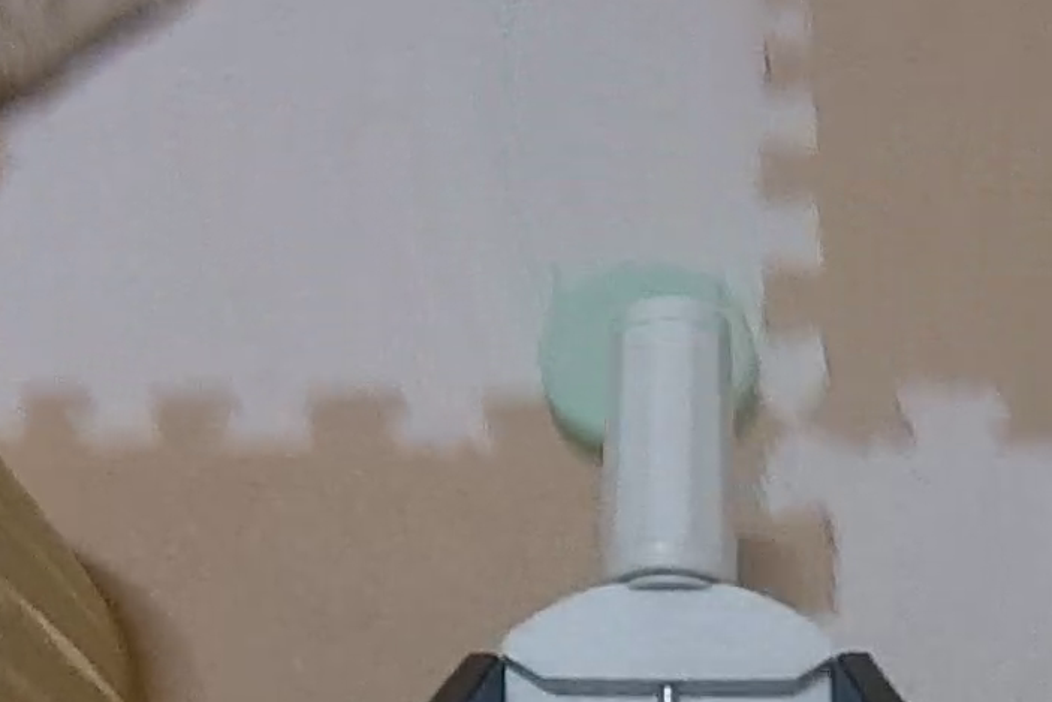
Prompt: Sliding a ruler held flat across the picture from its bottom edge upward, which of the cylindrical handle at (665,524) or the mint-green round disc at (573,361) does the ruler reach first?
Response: the cylindrical handle

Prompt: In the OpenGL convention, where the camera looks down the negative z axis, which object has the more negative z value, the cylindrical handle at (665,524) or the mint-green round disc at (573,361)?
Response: the mint-green round disc

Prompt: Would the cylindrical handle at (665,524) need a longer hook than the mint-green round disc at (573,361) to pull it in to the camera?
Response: no

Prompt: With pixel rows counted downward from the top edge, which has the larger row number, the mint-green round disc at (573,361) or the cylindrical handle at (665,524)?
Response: the cylindrical handle

